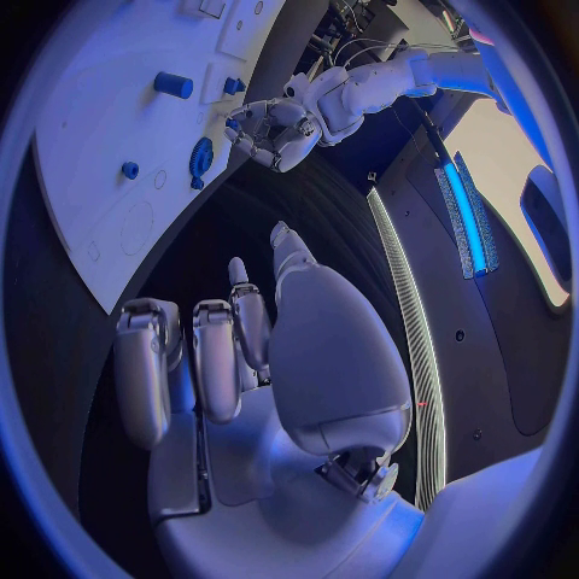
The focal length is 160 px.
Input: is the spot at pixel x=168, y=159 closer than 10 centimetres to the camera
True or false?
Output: false
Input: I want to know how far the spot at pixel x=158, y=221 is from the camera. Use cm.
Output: The spot at pixel x=158, y=221 sits about 20.9 centimetres away.
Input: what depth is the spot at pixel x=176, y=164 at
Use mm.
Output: Looks like 195 millimetres.
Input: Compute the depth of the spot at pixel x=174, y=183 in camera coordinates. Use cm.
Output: About 21.2 centimetres.
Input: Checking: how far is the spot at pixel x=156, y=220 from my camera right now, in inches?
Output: Close to 7.9 inches.
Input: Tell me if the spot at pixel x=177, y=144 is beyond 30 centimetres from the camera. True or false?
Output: false
